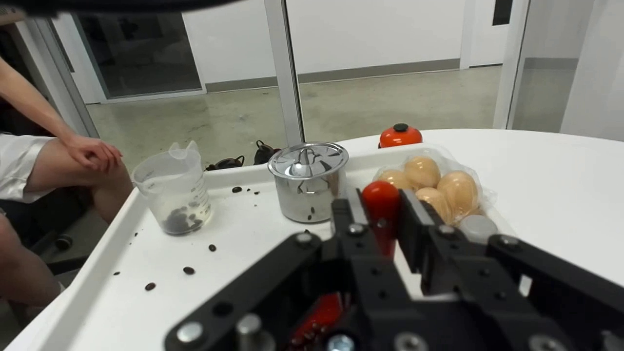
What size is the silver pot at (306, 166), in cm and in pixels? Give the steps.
Physical span ≈ 8.1 cm
Edges: (275, 182), (345, 182)
Span in pixels = 345 - 275 = 70 px
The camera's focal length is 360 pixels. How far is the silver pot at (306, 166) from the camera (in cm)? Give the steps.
Distance = focal length · physical span / span in pixels = 360 · 8.1 / 70 = 41.7 cm
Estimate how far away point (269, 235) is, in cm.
42.0
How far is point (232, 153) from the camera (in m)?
2.235
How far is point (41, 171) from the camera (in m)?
1.034
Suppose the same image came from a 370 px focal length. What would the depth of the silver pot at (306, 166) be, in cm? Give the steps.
Distance = focal length · physical span / span in pixels = 370 · 8.1 / 70 = 42.8 cm
